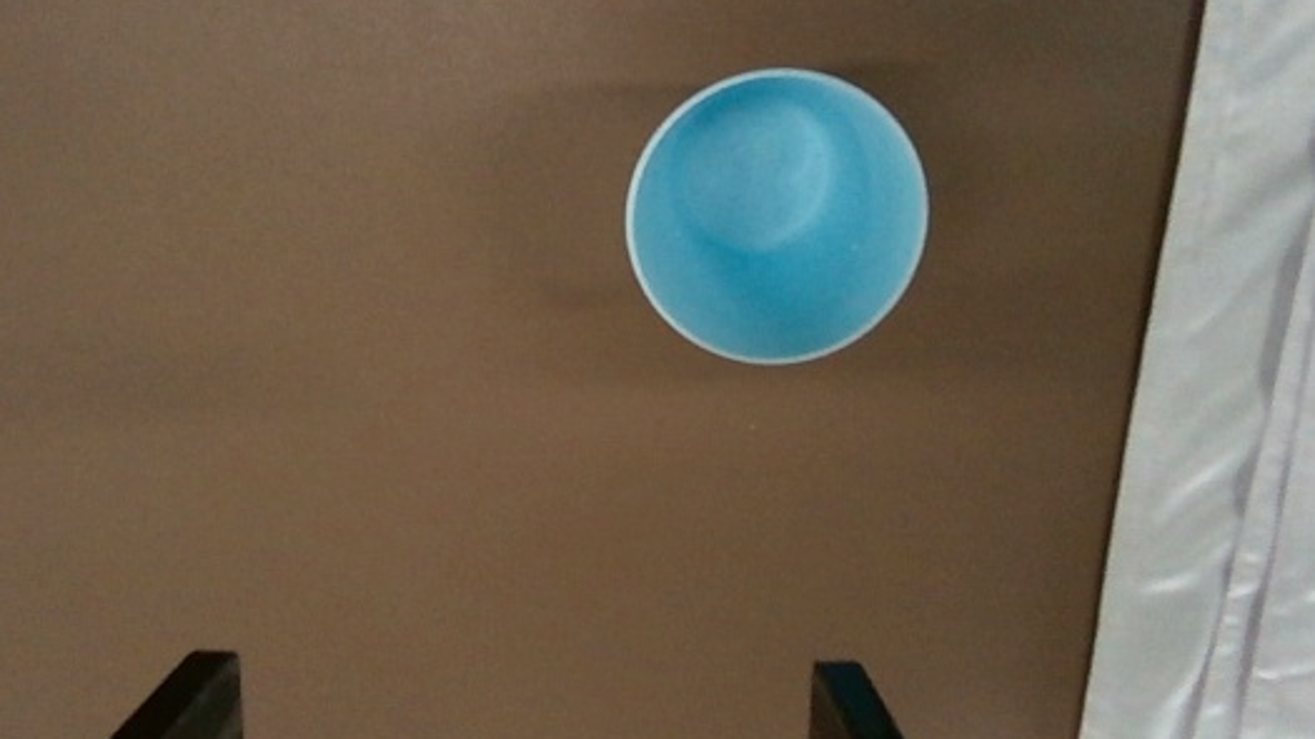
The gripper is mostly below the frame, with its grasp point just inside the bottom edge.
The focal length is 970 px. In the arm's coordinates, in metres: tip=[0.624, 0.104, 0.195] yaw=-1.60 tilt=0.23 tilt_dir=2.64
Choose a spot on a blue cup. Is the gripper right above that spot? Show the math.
Blue cup: pixel (777, 189)
Spot straight below the gripper: (615, 357)
Error right in the picture ≈ 0.054 m
Error up in the picture ≈ 0.062 m
Picture right, in the arm's axes = (cos(yaw), sin(yaw)) = (cos(-1.60), sin(-1.60)) = (-0.029, -1.000)
Picture up, in the arm's axes = (-sin(yaw), cos(yaw)) = (1.000, -0.029)
Move = error right × picture right + error up × picture up = 0.054 × (-0.029, -1.000) + 0.062 × (1.000, -0.029) = (0.060, -0.056) m
New position = tip + move = (0.624, 0.104) + (0.060, -0.056) = (0.684, 0.048) m
Length of the move = √(0.060² + (-0.056)²) = 0.082 m
Lined up (within 0.02 m)? 0.082 ≥ 0.02, so no
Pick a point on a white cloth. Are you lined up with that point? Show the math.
White cloth: pixel (1236, 685)
Spot straight below the gripper: (615, 357)
Error right in the picture ≈ 0.235 m
Error up in the picture ≈ -0.128 m
Picture right, in the arm's axes = (cos(yaw), sin(yaw)) = (cos(-1.60), sin(-1.60)) = (-0.029, -1.000)
Picture up, in the arm's axes = (-sin(yaw), cos(yaw)) = (1.000, -0.029)
Move = error right × picture right + error up × picture up = 0.235 × (-0.029, -1.000) + (-0.128) × (1.000, -0.029) = (-0.135, -0.231) m
New position = tip + move = (0.624, 0.104) + (-0.135, -0.231) = (0.489, -0.127) m
Length of the move = √((-0.135)² + (-0.231)²) = 0.268 m
Lined up (within 0.02 m)? 0.268 ≥ 0.02, so no
